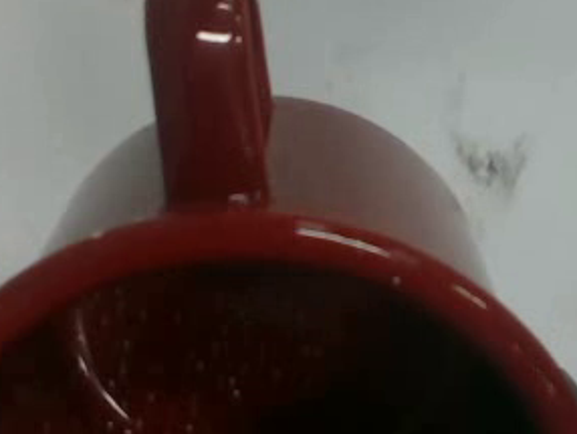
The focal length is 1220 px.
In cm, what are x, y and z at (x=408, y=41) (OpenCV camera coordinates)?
(3.3, -4.8, 32.9)

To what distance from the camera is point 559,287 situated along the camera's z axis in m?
0.323

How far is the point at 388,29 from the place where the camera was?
0.330m

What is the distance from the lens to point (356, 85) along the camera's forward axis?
332 mm

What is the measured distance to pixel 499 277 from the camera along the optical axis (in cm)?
32.6

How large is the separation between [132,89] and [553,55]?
0.117 metres

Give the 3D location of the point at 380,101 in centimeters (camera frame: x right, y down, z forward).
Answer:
(2.5, -3.1, 33.2)

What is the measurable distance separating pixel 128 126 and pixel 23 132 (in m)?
0.031

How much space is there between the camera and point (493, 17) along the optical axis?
325 millimetres

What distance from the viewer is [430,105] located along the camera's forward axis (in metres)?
0.329

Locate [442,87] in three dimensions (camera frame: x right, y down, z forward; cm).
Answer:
(4.2, -3.5, 32.8)

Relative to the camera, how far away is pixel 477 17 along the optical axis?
0.326 m

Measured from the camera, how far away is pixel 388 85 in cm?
33.1

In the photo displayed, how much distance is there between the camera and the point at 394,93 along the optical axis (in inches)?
13.01

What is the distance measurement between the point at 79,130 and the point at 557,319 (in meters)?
0.143
